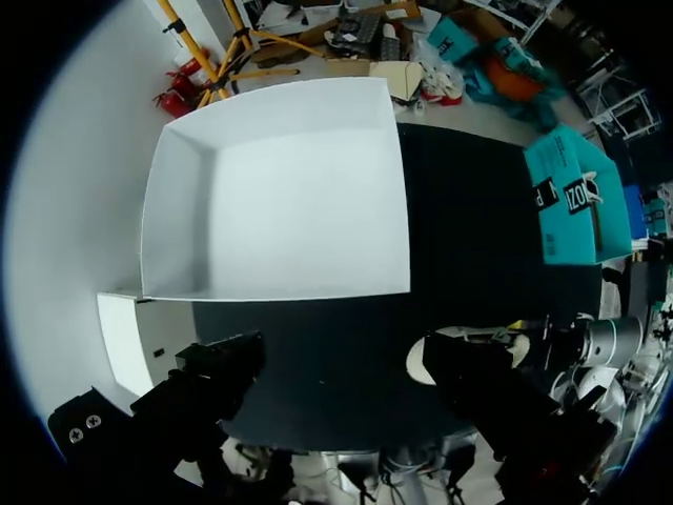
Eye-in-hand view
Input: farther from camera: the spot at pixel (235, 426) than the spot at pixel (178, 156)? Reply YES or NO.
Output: YES
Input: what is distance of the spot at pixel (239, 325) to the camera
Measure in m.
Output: 0.368m
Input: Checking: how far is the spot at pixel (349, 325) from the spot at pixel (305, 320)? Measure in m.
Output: 0.076m
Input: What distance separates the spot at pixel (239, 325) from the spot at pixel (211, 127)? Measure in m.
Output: 0.370m
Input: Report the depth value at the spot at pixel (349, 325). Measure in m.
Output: 0.364m
